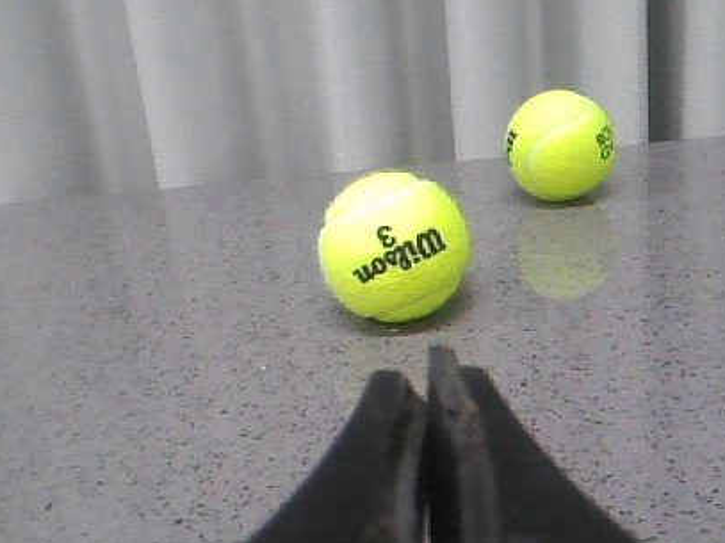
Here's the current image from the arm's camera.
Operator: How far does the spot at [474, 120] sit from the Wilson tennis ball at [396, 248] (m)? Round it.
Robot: 0.31 meters.
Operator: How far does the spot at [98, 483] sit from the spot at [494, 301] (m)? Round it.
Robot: 0.19 meters.
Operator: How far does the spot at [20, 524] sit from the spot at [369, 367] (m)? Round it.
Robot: 0.14 meters.
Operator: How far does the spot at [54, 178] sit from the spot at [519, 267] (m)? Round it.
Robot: 0.41 meters.
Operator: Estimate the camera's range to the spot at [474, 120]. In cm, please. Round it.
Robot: 65 centimeters.
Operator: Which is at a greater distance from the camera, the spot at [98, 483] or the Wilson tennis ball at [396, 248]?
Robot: The Wilson tennis ball at [396, 248].
